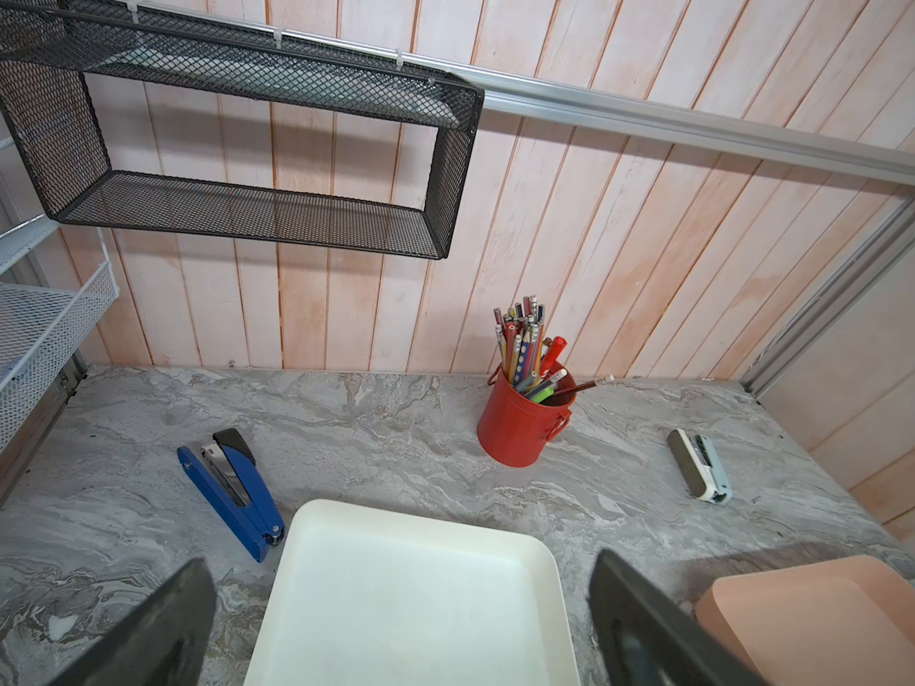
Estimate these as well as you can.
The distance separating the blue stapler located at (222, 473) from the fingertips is 38cm.
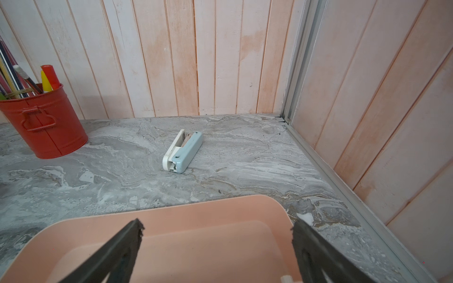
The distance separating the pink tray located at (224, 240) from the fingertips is 12cm.
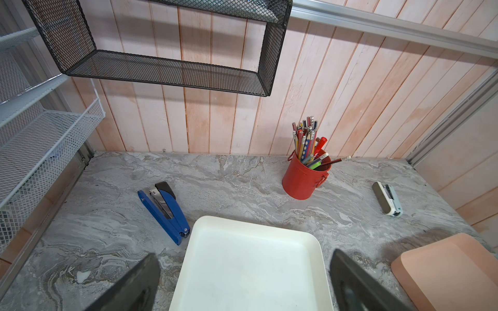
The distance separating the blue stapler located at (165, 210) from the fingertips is 34cm.
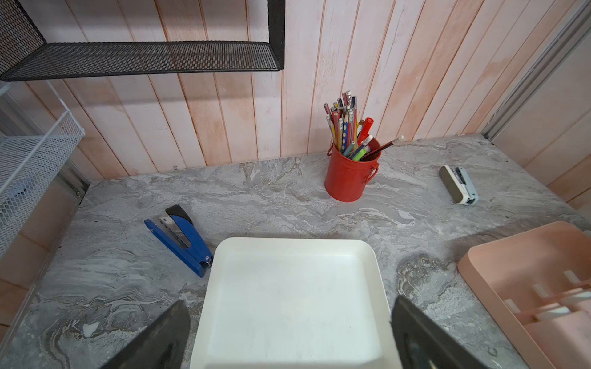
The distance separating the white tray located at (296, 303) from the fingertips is 26cm.
